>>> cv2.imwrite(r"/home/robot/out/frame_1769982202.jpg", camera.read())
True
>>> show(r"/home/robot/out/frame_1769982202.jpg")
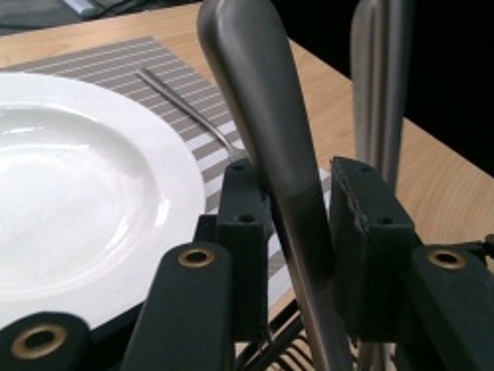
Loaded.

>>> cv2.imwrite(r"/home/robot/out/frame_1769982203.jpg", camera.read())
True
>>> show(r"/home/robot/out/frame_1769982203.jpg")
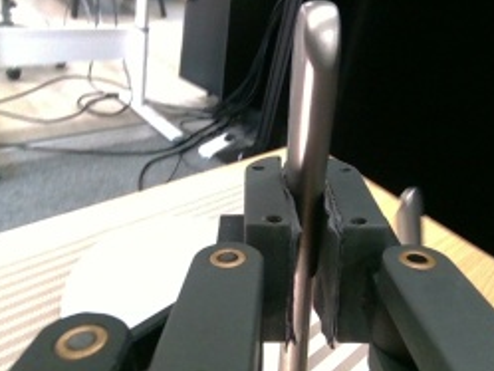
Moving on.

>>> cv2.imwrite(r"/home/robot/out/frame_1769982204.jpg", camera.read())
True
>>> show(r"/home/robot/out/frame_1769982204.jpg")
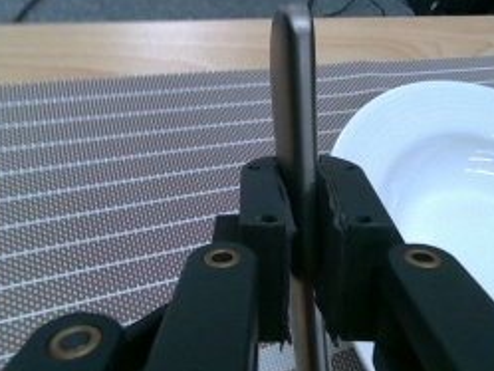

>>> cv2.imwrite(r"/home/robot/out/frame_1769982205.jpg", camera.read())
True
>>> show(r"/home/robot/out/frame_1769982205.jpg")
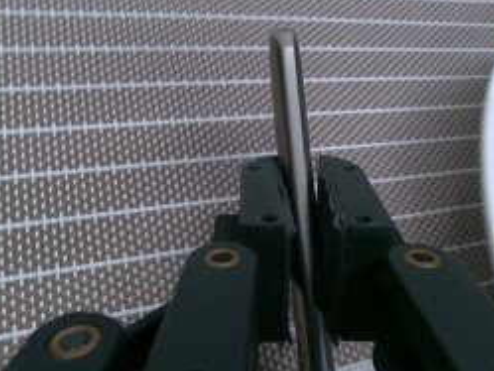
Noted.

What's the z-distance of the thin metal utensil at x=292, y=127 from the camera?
9.7 cm.
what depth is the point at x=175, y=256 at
11.3 cm.
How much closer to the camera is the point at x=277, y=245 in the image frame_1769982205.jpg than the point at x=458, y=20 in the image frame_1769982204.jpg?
26.4 cm.
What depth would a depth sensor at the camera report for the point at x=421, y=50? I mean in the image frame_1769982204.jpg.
30.8 cm.
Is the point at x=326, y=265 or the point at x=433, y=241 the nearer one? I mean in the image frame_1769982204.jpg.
The point at x=326, y=265.
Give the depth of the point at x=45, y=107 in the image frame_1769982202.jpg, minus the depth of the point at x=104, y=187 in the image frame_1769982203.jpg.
-132.8 cm.
